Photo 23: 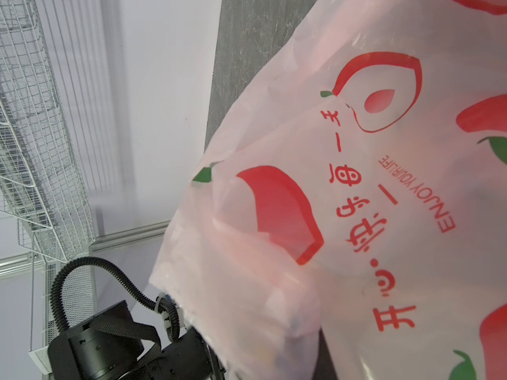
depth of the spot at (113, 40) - 53.2cm
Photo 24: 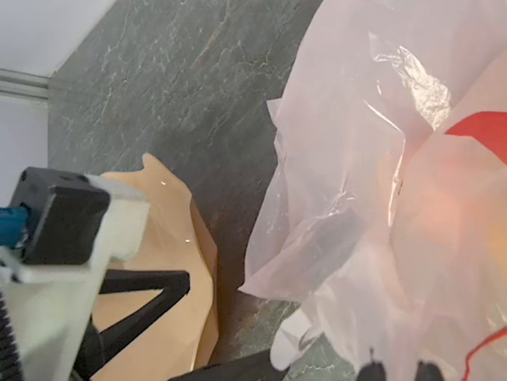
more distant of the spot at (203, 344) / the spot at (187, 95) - the spot at (187, 95)
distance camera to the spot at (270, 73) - 48.1cm
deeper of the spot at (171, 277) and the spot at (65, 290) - the spot at (171, 277)
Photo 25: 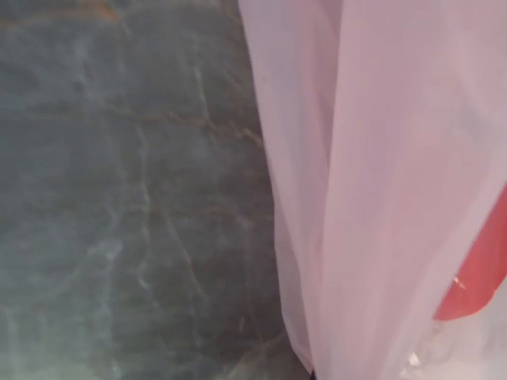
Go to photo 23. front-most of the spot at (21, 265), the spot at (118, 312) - the spot at (118, 312)
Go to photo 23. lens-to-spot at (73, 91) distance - 58.0cm
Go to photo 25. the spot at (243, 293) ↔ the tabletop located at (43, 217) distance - 5.2cm
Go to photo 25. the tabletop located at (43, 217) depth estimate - 8.9cm
